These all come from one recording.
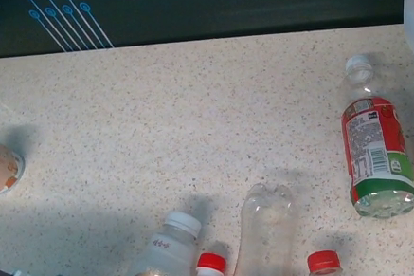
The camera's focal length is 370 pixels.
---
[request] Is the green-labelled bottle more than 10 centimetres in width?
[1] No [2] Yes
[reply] 1
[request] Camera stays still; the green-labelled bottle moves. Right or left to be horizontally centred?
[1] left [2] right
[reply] 1
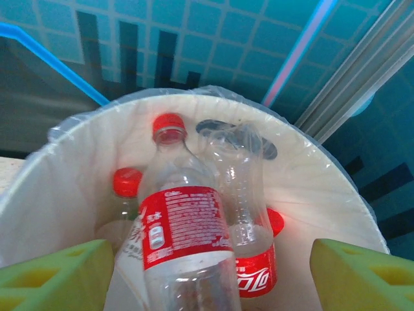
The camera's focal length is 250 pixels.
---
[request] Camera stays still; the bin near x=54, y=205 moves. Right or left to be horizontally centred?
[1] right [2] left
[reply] 1
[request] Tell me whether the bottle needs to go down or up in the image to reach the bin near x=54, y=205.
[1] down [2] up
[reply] 2
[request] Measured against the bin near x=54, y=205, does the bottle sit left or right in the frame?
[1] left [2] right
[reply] 2
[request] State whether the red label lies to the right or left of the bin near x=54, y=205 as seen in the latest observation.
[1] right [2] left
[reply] 1
